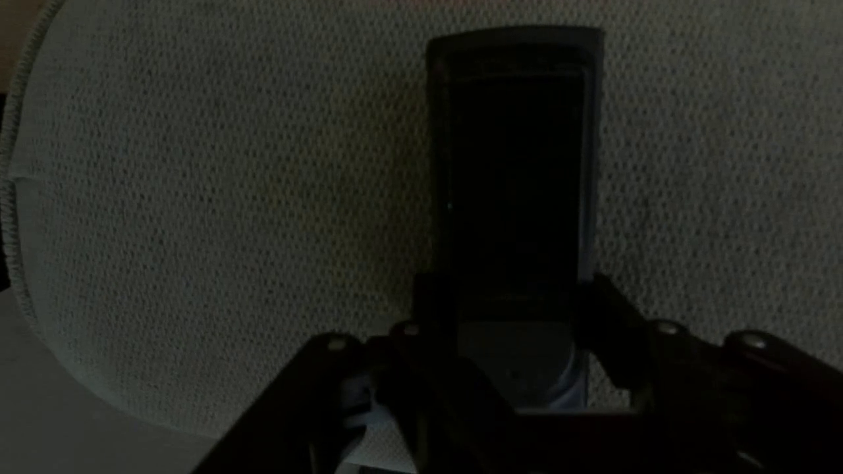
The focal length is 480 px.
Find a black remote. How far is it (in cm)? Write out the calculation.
Pixel: (517, 191)
Edge pixels: (434, 213), (594, 220)
Size in pixels = √((594 − 434)² + (220 − 213)²) = 160 px
Physical size ≈ 5.0 cm
Depth = focal length × physical size / size in pixels = 480 × 5.0 / 160 = 15.0 cm
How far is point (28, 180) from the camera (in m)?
0.19
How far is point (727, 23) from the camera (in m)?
0.17
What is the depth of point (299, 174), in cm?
17.0
